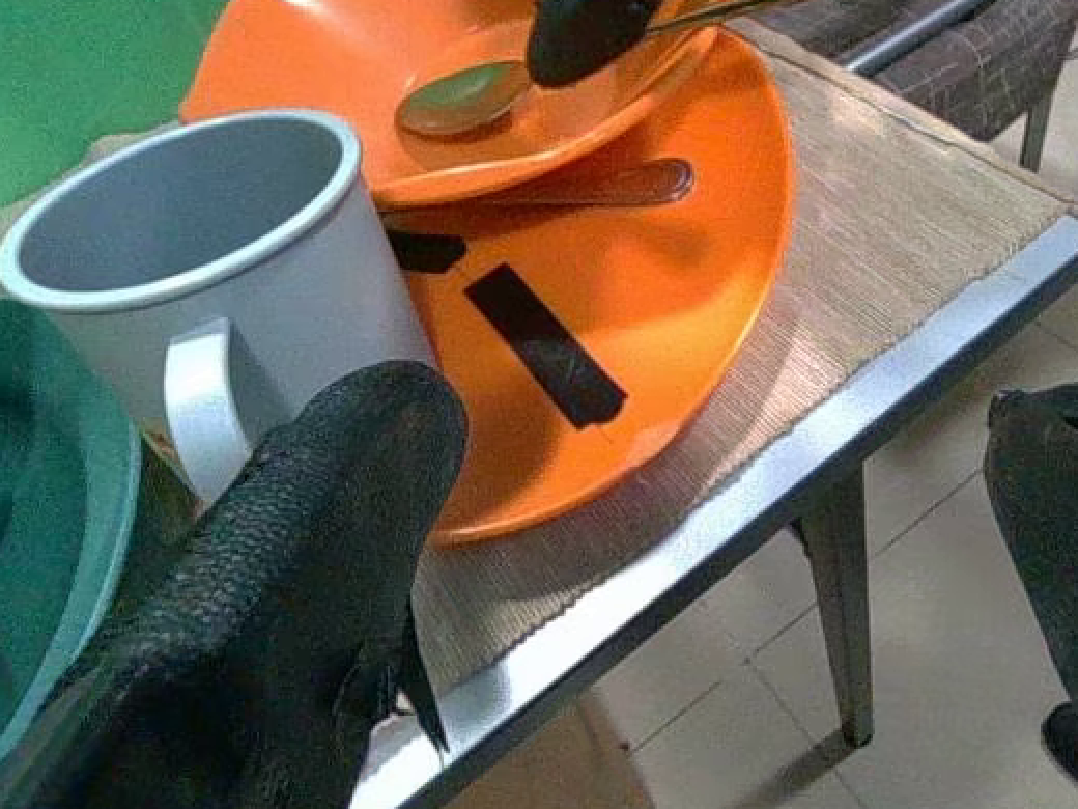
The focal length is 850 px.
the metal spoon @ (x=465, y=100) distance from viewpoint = 13 in
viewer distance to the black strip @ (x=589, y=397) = 10 in
